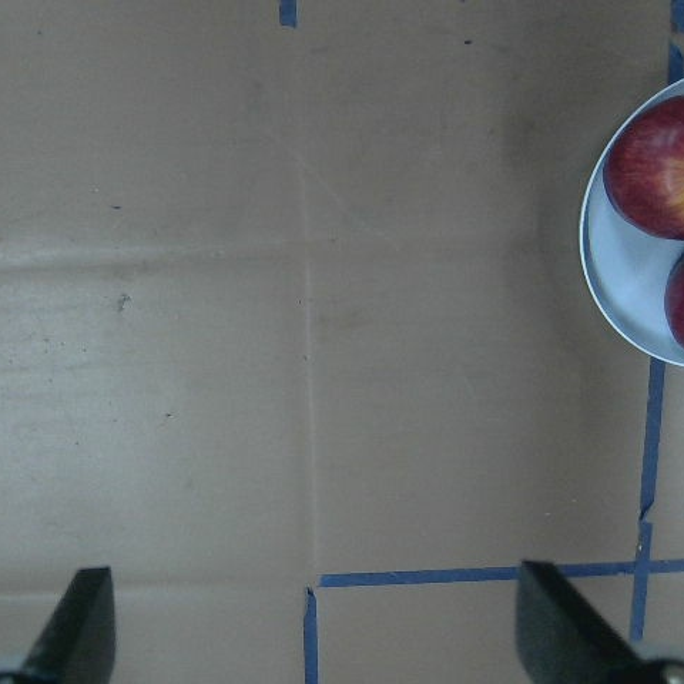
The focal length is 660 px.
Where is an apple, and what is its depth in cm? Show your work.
Location: (660, 167)
Opposite edges: (659, 103), (659, 235)
Size in pixels = 235 - 103 = 132 px
Real size ≈ 7.2 cm
Depth = focal length · real size / size in pixels = 660 · 7.2 / 132 = 36.0 cm
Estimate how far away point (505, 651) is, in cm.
48.0
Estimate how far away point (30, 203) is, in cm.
41.7
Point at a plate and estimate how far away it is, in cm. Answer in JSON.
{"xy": [627, 262], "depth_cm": 41.8}
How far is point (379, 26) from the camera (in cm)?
39.5
